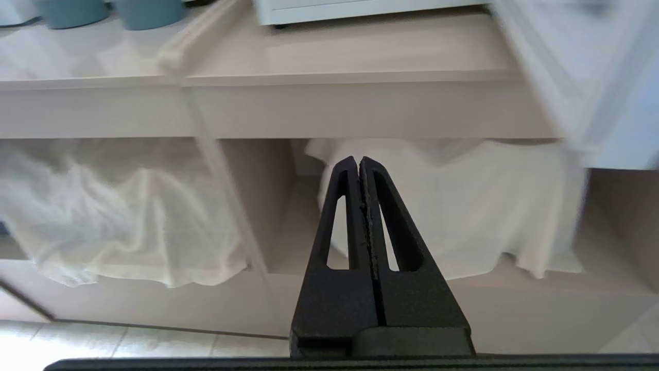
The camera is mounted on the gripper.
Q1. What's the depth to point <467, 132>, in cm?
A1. About 44.3 cm

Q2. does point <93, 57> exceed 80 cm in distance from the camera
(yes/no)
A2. No

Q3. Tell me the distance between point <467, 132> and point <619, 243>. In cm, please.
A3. About 60.9 cm

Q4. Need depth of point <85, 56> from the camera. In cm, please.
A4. About 50.1 cm

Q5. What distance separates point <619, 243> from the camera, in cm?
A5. About 75.2 cm

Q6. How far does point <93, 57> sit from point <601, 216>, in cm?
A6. About 110.0 cm

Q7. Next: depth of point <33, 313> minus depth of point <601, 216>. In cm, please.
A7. About 28.5 cm

